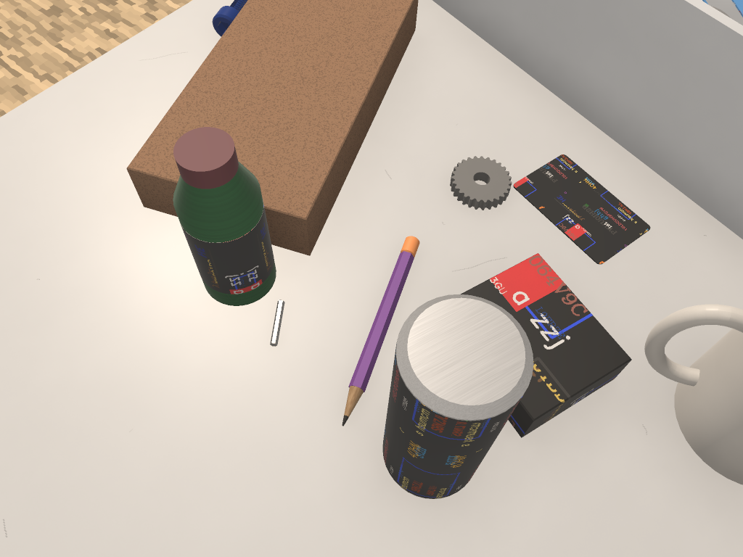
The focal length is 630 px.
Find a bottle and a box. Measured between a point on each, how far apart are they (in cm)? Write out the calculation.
Bottle: pixel (223, 217), depth ≈ 32.6 cm
Box: pixel (554, 339), depth ≈ 35.8 cm
Offset across the image ≈ 19.4 cm
Depth offset = 35.8 − 32.6 = 3.2 cm
Straight-line distance = √(offset across the image² + depth offset²) = √(19.4² + 3.2²) = 19.7 cm
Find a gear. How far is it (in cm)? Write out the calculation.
Position in the image: (476, 191)
Edges: (451, 175), (509, 190)
Size in the image = √((509 − 451)² + (190 − 175)²) = 60 px
Actual size ≈ 4.2 cm
Distance from the camera = focal length × actual size ÷ size in the image = 630 × 4.2 ÷ 60 = 44.1 cm
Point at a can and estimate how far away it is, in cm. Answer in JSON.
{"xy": [452, 392], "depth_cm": 22.9}
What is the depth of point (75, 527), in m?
0.33
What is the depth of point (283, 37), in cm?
47.5
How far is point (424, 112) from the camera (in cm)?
49.4
